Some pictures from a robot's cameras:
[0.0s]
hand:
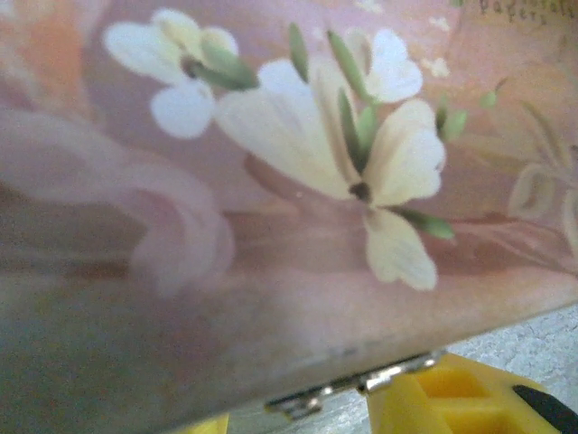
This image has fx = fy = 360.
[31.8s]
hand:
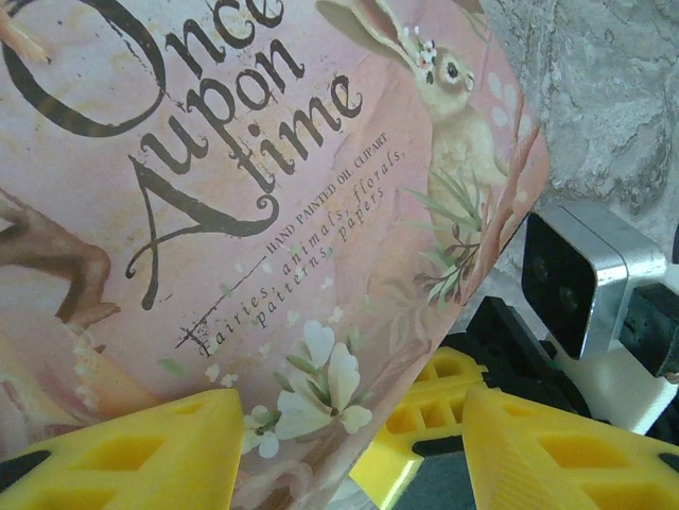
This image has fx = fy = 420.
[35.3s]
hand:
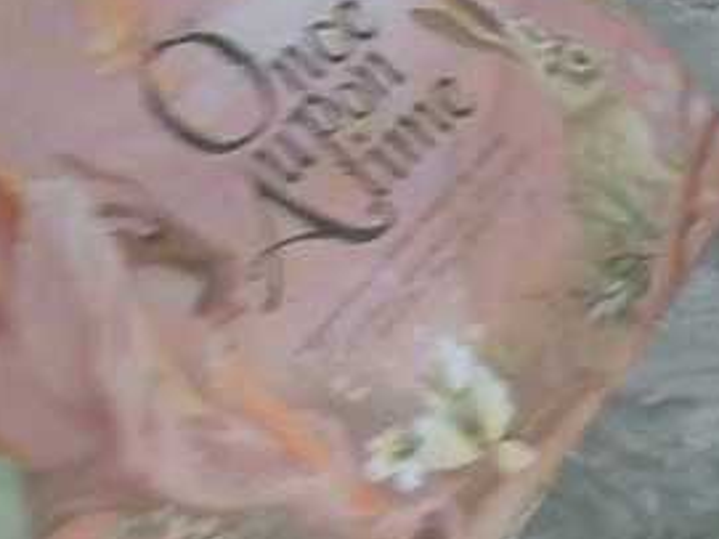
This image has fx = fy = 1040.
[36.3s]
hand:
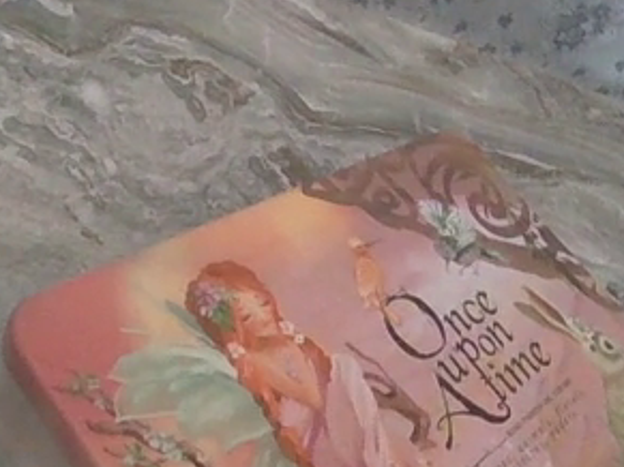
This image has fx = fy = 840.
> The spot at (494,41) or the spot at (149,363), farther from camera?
The spot at (494,41).
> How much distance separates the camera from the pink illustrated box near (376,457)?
0.269 m.
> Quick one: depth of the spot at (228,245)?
0.294 m.
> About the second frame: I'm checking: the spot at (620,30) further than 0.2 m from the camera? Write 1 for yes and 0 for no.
1
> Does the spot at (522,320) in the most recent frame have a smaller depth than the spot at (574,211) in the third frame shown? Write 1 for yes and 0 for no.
0
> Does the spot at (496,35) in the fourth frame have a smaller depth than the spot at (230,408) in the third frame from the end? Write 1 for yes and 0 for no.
0
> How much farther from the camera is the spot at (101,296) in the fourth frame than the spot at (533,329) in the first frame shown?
0.093 m.
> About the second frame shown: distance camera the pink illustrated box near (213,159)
0.089 m.
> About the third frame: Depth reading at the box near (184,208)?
0.214 m.
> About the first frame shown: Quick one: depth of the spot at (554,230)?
0.046 m.
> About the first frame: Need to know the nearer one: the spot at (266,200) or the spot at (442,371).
The spot at (266,200).
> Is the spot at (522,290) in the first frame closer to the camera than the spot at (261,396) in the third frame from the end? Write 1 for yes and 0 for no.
1
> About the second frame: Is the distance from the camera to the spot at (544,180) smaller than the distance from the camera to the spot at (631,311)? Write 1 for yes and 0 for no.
0
